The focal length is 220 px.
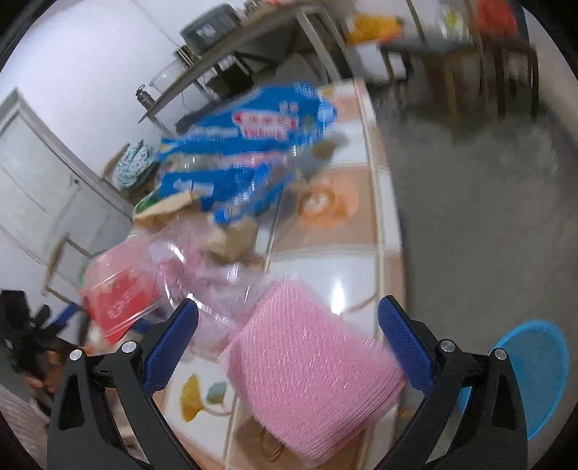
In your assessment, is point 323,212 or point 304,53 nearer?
point 323,212

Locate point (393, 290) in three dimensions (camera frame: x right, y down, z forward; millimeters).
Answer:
(76, 36, 142)

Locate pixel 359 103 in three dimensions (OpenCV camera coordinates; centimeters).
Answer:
(11.4, -20.9, 28.5)

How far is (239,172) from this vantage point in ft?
0.640

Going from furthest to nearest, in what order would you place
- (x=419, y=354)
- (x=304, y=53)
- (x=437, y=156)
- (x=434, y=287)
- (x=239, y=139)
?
1. (x=304, y=53)
2. (x=437, y=156)
3. (x=434, y=287)
4. (x=239, y=139)
5. (x=419, y=354)

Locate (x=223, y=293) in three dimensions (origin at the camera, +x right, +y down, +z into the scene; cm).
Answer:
(-4.9, 4.3, 16.6)

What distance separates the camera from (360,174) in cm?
20.7

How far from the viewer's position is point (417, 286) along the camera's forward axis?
0.542 m

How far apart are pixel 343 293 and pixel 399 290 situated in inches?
1.61

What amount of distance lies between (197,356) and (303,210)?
0.588 ft

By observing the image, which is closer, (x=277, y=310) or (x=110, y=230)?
(x=277, y=310)

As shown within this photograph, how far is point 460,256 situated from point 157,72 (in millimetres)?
2622

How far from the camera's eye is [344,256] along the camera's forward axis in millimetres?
167

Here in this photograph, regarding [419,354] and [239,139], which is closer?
[419,354]

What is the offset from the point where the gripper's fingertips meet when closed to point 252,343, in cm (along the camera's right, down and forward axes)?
(-2.3, 3.2, 0.5)

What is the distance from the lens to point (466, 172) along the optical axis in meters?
0.604

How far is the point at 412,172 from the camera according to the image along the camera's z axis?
74.2cm

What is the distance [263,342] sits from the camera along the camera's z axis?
0.429ft

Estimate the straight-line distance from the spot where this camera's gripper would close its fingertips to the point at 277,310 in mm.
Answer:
15

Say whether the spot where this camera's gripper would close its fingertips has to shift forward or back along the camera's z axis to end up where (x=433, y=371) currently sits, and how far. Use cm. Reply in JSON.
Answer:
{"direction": "back", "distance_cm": 7.5}

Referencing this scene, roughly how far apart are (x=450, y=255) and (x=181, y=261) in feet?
2.208

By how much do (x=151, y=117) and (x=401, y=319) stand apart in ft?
5.202

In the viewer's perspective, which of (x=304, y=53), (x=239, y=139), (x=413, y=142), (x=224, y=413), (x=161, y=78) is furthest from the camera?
(x=304, y=53)

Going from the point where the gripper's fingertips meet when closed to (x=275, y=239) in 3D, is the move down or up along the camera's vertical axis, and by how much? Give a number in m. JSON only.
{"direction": "up", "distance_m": 0.036}

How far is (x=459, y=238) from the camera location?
0.530 m

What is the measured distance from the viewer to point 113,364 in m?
0.049

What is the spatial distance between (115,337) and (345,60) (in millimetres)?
1791
